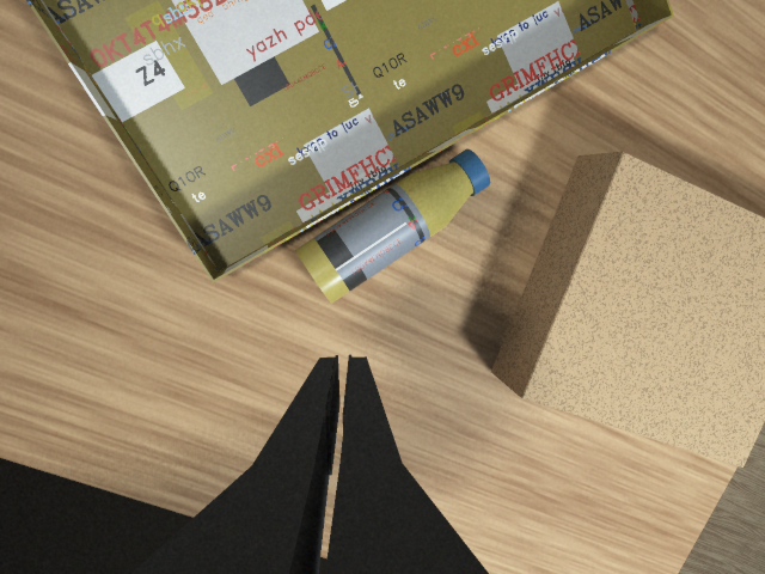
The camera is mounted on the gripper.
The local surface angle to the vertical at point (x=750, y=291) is 90 degrees.
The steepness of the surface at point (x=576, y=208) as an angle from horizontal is 90 degrees.
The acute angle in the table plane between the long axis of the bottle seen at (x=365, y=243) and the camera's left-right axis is 33 degrees.
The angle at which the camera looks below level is 75 degrees.
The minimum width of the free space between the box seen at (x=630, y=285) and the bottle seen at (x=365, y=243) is 7 cm.
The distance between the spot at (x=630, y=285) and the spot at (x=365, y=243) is 19 cm.
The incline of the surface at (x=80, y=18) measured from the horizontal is 0 degrees.
